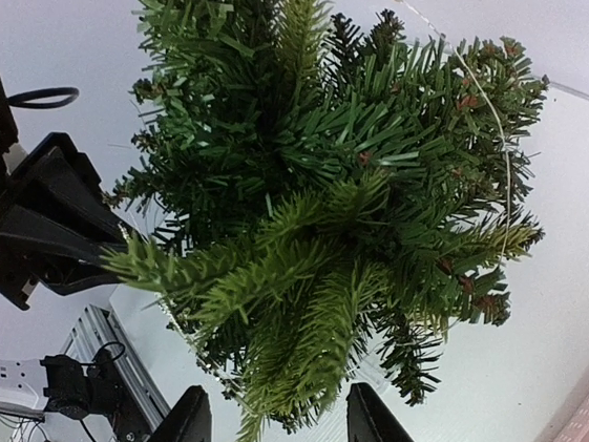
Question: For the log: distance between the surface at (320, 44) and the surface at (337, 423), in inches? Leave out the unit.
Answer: 15.1

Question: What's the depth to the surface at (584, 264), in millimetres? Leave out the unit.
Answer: 306

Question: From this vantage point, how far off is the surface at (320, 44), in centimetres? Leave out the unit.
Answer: 12.3

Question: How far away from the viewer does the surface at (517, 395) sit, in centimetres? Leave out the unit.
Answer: 29.0

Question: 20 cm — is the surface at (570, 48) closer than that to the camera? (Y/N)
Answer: N

